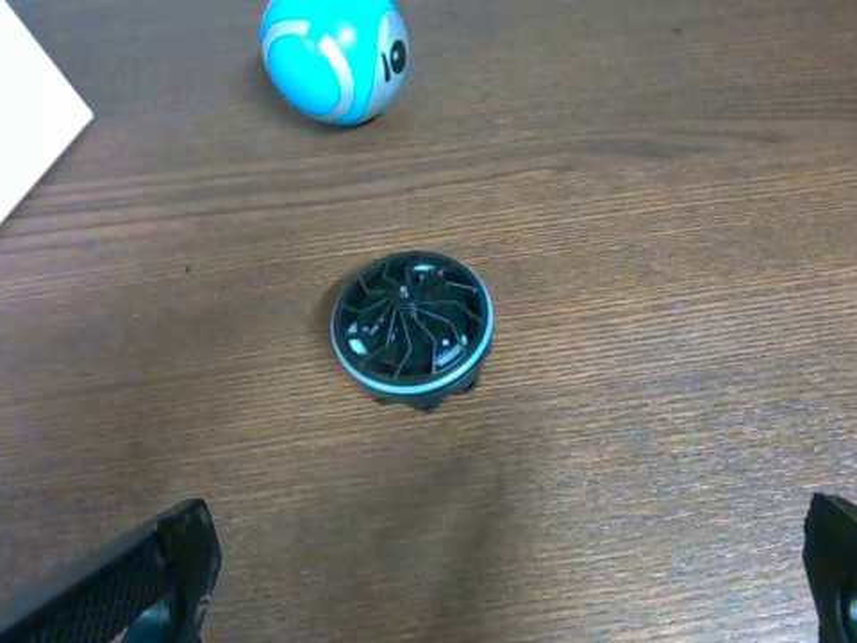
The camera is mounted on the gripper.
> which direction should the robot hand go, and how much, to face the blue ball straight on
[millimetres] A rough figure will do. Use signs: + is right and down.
(-62, -71)
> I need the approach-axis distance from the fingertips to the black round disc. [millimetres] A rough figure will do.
95
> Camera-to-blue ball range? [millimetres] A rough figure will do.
221
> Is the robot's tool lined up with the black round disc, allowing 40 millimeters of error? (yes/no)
Yes
